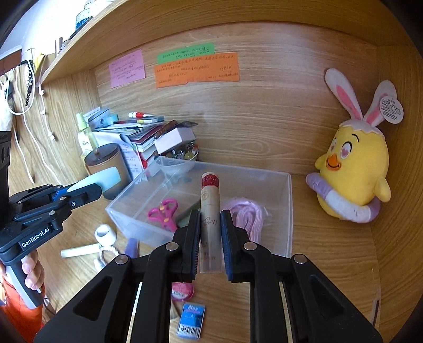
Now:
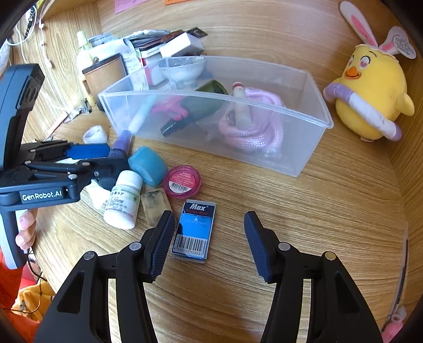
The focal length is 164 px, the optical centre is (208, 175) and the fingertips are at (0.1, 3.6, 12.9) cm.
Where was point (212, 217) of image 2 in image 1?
[203, 314]
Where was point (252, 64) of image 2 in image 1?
[238, 170]
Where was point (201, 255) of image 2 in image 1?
[196, 336]
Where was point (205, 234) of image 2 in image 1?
[198, 324]
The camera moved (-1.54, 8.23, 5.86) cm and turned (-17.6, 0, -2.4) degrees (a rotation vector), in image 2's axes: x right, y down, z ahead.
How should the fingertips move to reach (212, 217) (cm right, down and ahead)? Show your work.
Same point in image 1: (203, 314)
Lens distortion: too large to triangulate
Depth ≈ 12.9 cm
Right of the camera = (x − centre x) × depth ÷ focal length = (212 − 208) × 12.9 ÷ 164 = 0.3 cm
Down from the camera = (y − centre y) × depth ÷ focal length = (217 − 175) × 12.9 ÷ 164 = 3.3 cm
From the fingertips = (right, down, depth) − fingertips = (0.3, 3.3, 12.9) − (0.1, 3.6, 12.9) = (0.2, -0.3, 0.0) cm
Would closing now pinch that exact spot? yes
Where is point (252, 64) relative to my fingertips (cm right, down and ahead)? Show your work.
Same point in image 1: (238, 170)
Lens distortion: too large to triangulate
Depth ≈ 20.3 cm
Right of the camera ≈ 6.9 cm
Down from the camera ≈ -17.2 cm
From the fingertips = (right, down, depth) − fingertips = (6.9, -17.2, 20.3) − (0.1, 3.6, 12.9) = (6.8, -20.8, 7.4) cm
Would closing now pinch that exact spot? no
